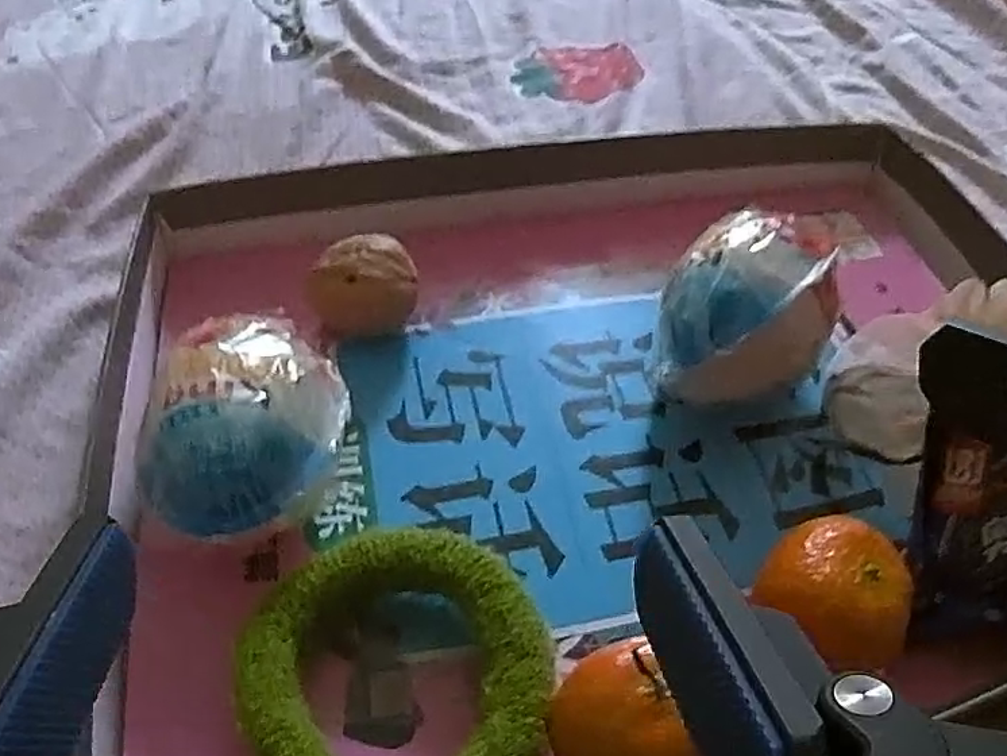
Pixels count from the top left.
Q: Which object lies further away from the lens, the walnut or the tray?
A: the tray
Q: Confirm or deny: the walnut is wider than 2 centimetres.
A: yep
